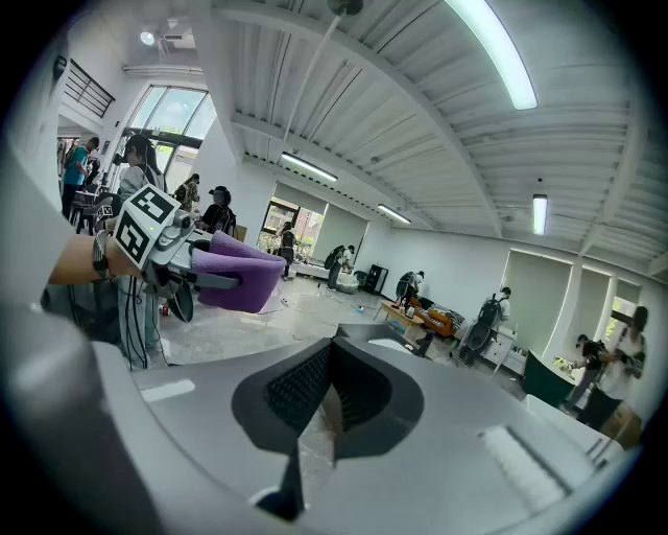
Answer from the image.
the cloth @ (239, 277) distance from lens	0.22 m
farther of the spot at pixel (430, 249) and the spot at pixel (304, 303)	The spot at pixel (430, 249)
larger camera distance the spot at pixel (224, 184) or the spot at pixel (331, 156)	The spot at pixel (224, 184)
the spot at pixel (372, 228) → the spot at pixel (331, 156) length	3.36 m
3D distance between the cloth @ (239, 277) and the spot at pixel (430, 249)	5.19 m
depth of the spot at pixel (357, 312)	3.38 m
